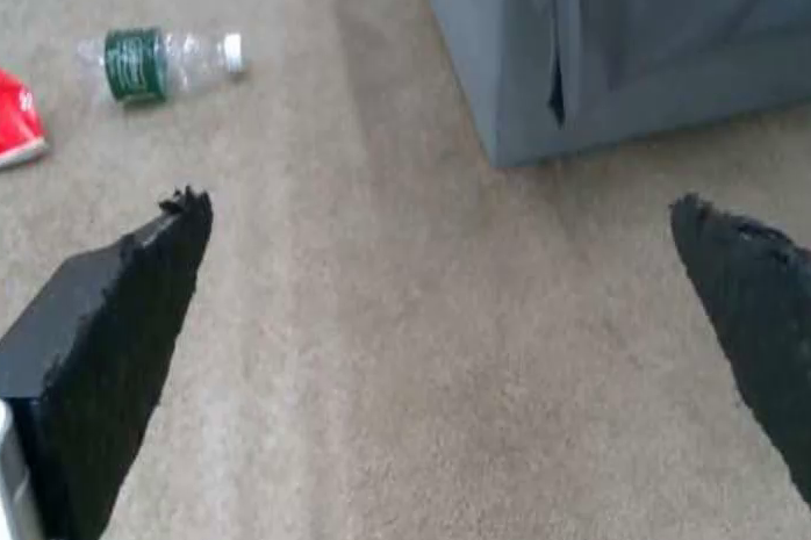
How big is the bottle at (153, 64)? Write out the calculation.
Real size ≈ 17.2 cm
Edge pixels: (87, 67), (244, 60)
Apparent size = √((244 - 87)² + (67 - 60)²) = 157 px
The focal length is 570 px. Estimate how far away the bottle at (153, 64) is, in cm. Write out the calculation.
Depth = focal length · real size / apparent size = 570 · 17.2 / 157 = 62.4 cm
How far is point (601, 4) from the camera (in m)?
0.383
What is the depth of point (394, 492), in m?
0.397
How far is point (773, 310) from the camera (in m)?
0.092
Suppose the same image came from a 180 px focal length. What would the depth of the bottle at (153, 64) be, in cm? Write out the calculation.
Depth = focal length · real size / apparent size = 180 · 17.2 / 157 = 19.7 cm
